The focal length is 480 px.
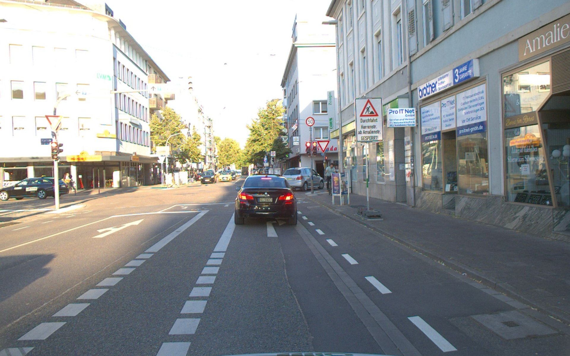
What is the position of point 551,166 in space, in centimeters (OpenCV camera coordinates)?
(588, -18, 1079)

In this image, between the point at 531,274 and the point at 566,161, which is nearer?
the point at 531,274

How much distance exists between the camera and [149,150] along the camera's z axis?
64425mm

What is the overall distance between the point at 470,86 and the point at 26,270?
10.7 metres

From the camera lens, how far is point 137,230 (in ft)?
43.5

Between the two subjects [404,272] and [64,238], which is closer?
[404,272]

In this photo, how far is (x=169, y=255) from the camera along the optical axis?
30.1ft

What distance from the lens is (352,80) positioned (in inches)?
1081

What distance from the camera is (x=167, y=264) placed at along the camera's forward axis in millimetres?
8203

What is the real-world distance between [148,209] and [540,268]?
57.3ft

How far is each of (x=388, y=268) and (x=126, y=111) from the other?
50436 mm

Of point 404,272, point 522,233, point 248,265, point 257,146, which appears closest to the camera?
point 404,272

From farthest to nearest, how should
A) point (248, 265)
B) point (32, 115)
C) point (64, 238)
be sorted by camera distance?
point (32, 115) > point (64, 238) > point (248, 265)

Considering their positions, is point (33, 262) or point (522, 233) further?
point (522, 233)

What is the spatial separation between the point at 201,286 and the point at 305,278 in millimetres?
1563

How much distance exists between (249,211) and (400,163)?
309 inches

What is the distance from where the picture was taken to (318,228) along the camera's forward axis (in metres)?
13.4

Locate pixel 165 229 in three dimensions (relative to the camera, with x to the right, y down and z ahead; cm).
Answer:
(-349, 145, 1346)

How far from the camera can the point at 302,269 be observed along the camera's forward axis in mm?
7894

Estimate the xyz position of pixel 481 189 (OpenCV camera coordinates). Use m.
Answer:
(4.92, 0.34, 12.29)

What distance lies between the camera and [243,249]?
9737mm

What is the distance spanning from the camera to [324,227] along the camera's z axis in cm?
1344

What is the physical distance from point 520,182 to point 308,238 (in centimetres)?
493
